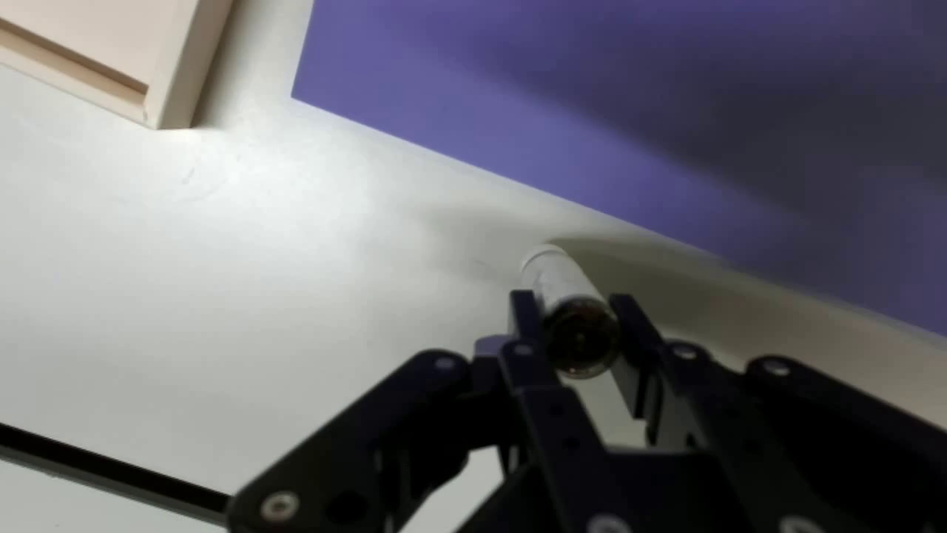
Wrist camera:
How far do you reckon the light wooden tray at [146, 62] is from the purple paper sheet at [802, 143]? About 10.4 in
